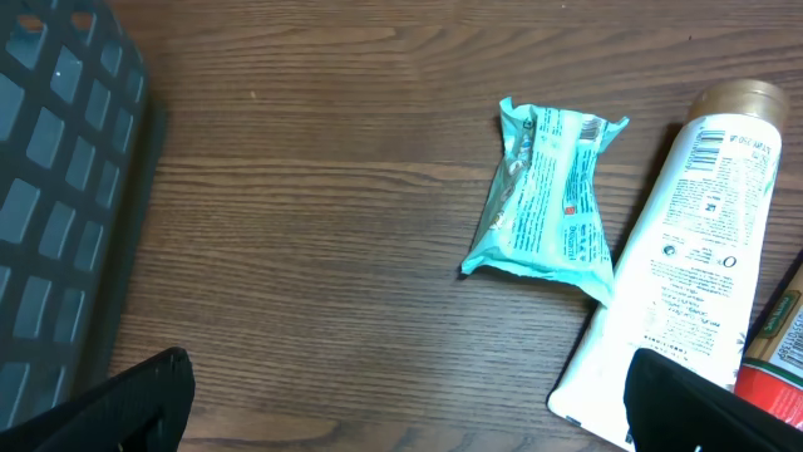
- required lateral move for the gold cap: Right.
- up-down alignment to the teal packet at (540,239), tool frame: 31 mm down.
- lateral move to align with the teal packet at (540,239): 75 mm right.
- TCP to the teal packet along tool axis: 125 mm.
